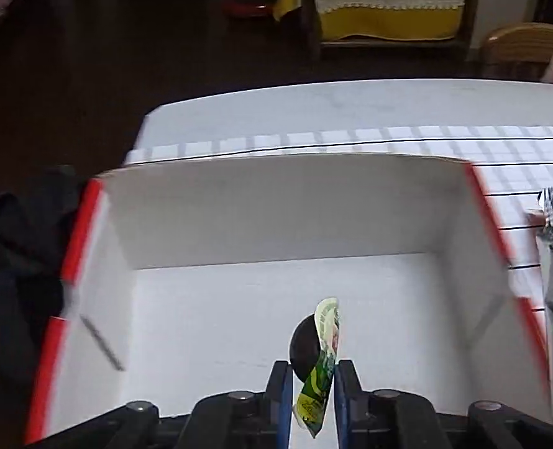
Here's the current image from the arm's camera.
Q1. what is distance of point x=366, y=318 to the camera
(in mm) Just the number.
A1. 355

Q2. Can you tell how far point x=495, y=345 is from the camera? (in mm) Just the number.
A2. 277

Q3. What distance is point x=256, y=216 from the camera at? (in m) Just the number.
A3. 0.362

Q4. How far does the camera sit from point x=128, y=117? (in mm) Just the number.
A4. 1872

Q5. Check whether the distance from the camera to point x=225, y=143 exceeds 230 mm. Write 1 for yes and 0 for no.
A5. 1

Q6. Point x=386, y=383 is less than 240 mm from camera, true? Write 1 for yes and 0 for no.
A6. 0

